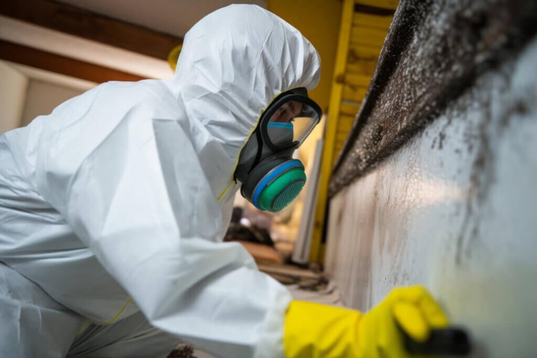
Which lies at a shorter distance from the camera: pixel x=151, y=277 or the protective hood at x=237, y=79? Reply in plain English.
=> Of pixel x=151, y=277 and the protective hood at x=237, y=79, the shallower in depth is pixel x=151, y=277.
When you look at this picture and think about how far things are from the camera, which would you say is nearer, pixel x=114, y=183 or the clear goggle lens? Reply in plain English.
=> Checking pixel x=114, y=183 against the clear goggle lens, the one with less depth is pixel x=114, y=183.
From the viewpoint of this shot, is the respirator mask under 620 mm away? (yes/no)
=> No
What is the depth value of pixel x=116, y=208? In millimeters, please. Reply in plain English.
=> Pixel x=116, y=208 sits 558 mm from the camera.
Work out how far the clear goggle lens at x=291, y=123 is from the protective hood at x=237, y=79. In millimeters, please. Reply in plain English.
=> distance from the clear goggle lens at x=291, y=123 to the protective hood at x=237, y=79 is roughly 144 mm
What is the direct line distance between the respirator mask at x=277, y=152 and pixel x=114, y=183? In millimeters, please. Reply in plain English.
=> In the real scene, the respirator mask at x=277, y=152 and pixel x=114, y=183 are separated by 337 mm, point to point.
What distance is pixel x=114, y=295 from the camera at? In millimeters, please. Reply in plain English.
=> Measured from the camera, pixel x=114, y=295 is 760 mm away.
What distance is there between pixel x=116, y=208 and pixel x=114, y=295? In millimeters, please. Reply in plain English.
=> Going straight from pixel x=116, y=208 to pixel x=114, y=295 covers 265 mm.
